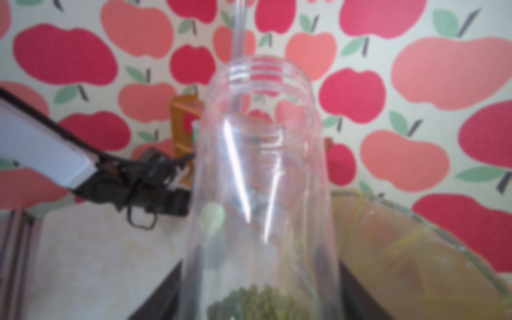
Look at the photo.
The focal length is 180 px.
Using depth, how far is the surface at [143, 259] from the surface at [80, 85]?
48.6 centimeters.
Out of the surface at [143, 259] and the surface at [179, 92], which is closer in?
The surface at [143, 259].
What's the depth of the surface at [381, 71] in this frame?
47.0 centimeters.
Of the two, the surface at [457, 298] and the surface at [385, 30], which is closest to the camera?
The surface at [457, 298].
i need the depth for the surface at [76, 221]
50.8 centimeters.
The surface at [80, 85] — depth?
50.7 centimeters.
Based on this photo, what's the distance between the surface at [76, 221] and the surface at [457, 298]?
83.6 centimeters.
